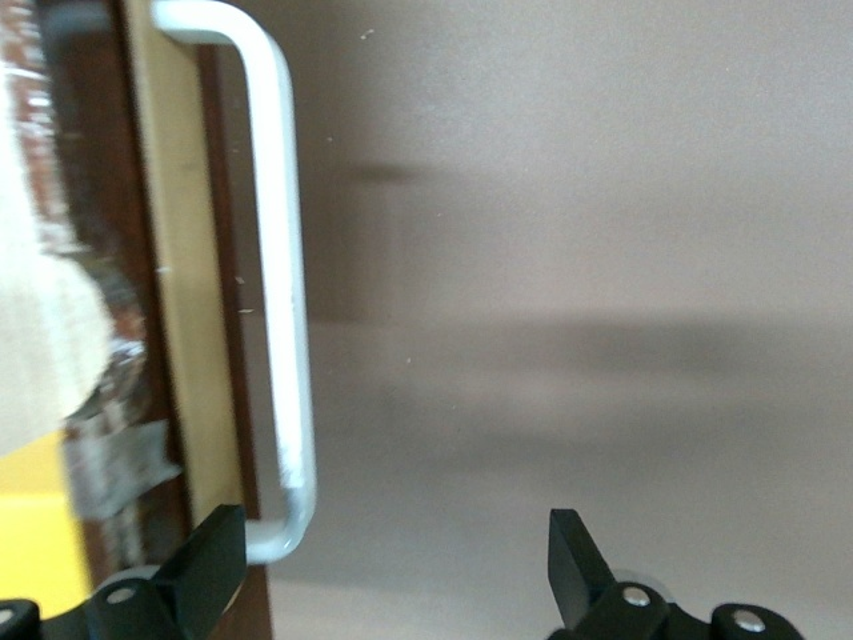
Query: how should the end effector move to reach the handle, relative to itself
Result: 52 millimeters left; 144 millimeters up; 18 millimeters back
